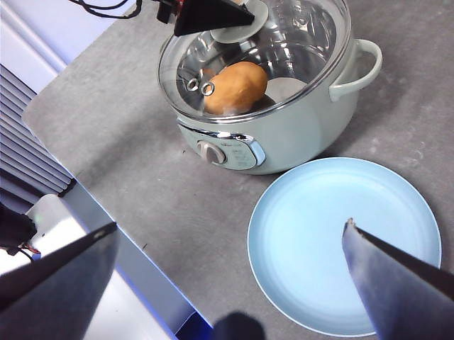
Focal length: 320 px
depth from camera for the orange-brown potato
0.408 m.

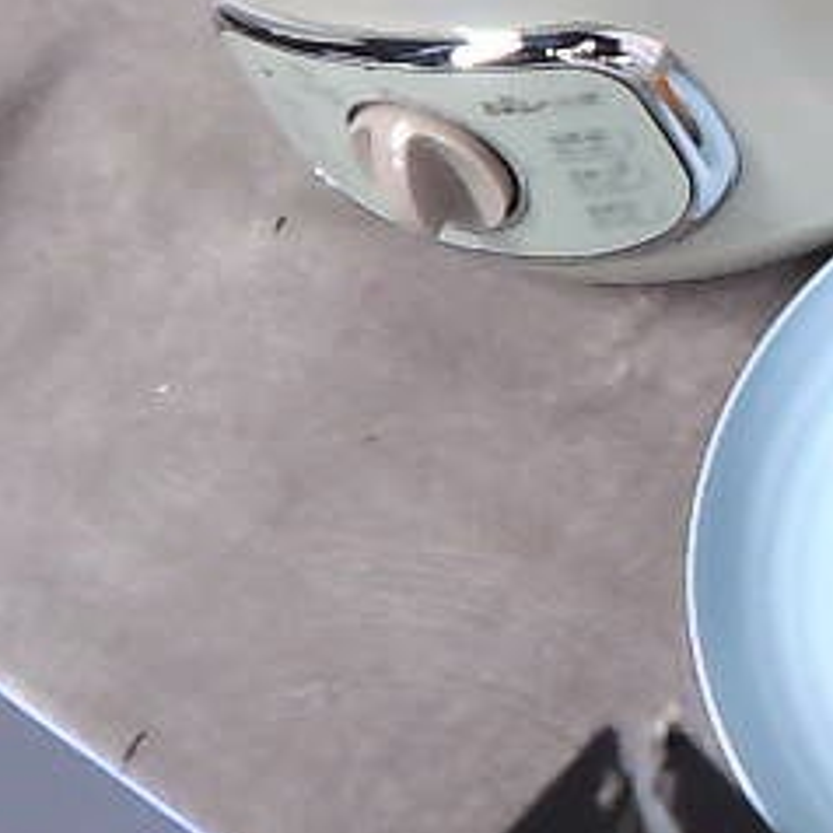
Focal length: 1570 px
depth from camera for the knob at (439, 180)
0.343 m.

